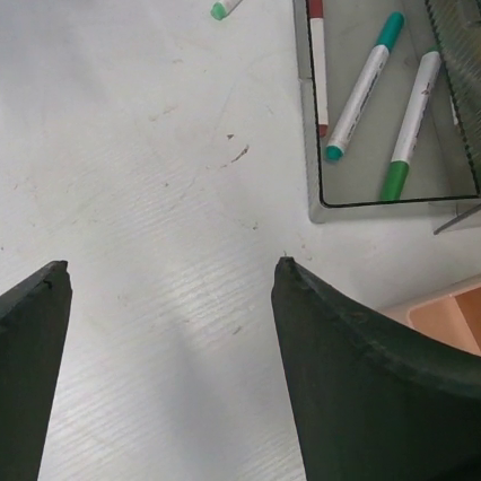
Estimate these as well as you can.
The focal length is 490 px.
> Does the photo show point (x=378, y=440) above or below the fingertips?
Below.
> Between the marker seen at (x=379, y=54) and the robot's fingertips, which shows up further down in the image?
The robot's fingertips.
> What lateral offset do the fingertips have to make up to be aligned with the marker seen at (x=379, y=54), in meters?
0.151m right.
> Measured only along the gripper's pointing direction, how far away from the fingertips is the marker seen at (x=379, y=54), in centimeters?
23.6cm.
